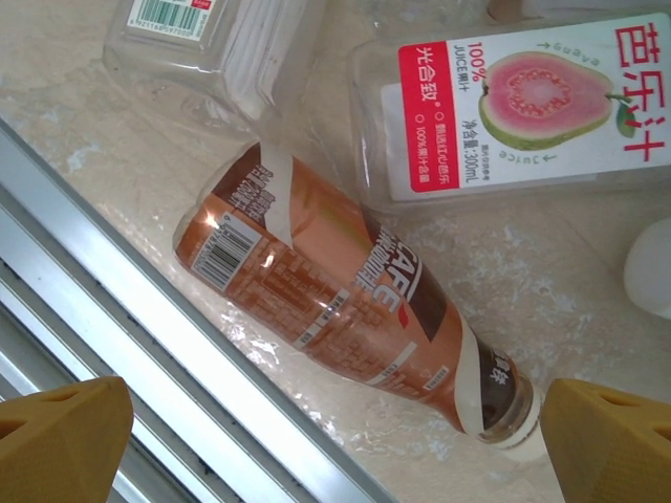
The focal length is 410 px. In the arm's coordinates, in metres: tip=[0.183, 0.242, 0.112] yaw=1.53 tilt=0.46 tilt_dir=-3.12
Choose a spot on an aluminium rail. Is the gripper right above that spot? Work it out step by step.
Aluminium rail: pixel (158, 314)
Spot straight below the gripper: (340, 347)
Offset right in the image ≈ -0.089 m
Offset up in the image ≈ 0.000 m
Image right, in the arm's axes = (cos(yaw), sin(yaw)) = (cos(1.53), sin(1.53)) = (0.041, 0.999)
Image up, in the arm's axes = (-sin(yaw), cos(yaw)) = (-0.999, 0.041)
Move = offset right × image right + offset up × image up = -0.089 × (0.041, 0.999) + 0.000 × (-0.999, 0.041) = (-0.004, -0.089) m
Target = tip + move = (0.183, 0.242) + (-0.004, -0.089) = (0.179, 0.153) m
Distance to move = √((-0.004)² + (-0.089)²) = 0.089 m
Lined up (within 0.02 m)? 0.089 ≥ 0.02, so no
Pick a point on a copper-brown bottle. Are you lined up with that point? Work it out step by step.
Copper-brown bottle: pixel (336, 314)
Spot straight below the gripper: (340, 347)
Offset right in the image ≈ -0.001 m
Offset up in the image ≈ 0.012 m
Image right, in the arm's axes = (cos(yaw), sin(yaw)) = (cos(1.53), sin(1.53)) = (0.041, 0.999)
Image up, in the arm's axes = (-sin(yaw), cos(yaw)) = (-0.999, 0.041)
Move = offset right × image right + offset up × image up = -0.001 × (0.041, 0.999) + 0.012 × (-0.999, 0.041) = (-0.012, -0.001) m
Target = tip + move = (0.183, 0.242) + (-0.012, -0.001) = (0.171, 0.241) m
Distance to move = √((-0.012)² + (-0.001)²) = 0.012 m
Lined up (within 0.02 m)? 0.012 < 0.02, so yes
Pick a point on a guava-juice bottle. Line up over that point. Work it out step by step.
Guava-juice bottle: pixel (514, 106)
Spot straight below the gripper: (340, 347)
Offset right in the image ≈ 0.060 m
Offset up in the image ≈ 0.083 m
Image right, in the arm's axes = (cos(yaw), sin(yaw)) = (cos(1.53), sin(1.53)) = (0.041, 0.999)
Image up, in the arm's axes = (-sin(yaw), cos(yaw)) = (-0.999, 0.041)
Move = offset right × image right + offset up × image up = 0.060 × (0.041, 0.999) + 0.083 × (-0.999, 0.041) = (-0.080, 0.063) m
Target = tip + move = (0.183, 0.242) + (-0.080, 0.063) = (0.103, 0.305) m
Distance to move = √((-0.080)² + 0.063²) = 0.102 m
Already lined up (within 0.02 m)? 0.102 ≥ 0.02, so no
